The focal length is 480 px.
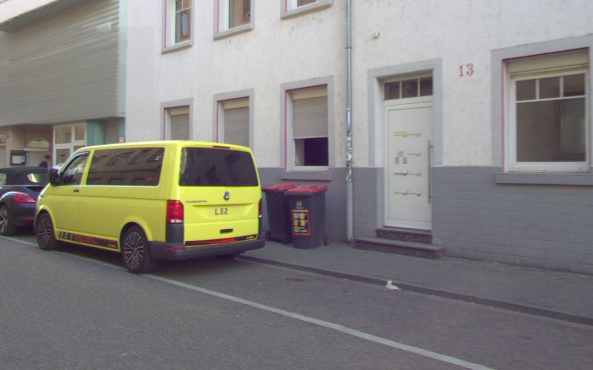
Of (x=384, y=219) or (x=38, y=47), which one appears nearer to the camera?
(x=384, y=219)

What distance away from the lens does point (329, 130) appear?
9.15 meters

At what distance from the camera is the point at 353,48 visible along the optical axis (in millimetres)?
8460

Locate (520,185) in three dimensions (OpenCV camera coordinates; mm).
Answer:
(3123, 2, 6633)

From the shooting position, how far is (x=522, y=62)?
22.1 ft

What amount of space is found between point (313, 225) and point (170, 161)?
2.89 m

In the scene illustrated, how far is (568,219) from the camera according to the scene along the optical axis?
6.26m

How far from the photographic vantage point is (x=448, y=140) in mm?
7323

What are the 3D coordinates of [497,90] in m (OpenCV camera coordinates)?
(2.91, -1.34, 6.81)

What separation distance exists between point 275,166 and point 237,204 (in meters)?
2.74

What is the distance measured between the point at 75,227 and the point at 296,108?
179 inches

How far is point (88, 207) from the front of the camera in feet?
25.3

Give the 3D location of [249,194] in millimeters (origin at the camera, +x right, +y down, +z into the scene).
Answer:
(-714, 134, 7393)

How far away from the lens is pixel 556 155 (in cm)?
660

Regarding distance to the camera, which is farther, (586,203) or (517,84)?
(517,84)

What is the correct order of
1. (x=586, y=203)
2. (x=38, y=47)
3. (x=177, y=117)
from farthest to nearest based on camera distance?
(x=38, y=47)
(x=177, y=117)
(x=586, y=203)

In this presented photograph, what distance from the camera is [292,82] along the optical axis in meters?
9.46

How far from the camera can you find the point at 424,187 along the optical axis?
7.88 m

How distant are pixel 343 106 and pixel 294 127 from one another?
1466 mm

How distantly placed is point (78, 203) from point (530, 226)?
697cm

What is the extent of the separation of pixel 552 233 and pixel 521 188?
0.69 metres

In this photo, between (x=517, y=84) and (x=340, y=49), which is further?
(x=340, y=49)

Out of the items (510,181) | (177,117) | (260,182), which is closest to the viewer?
(510,181)
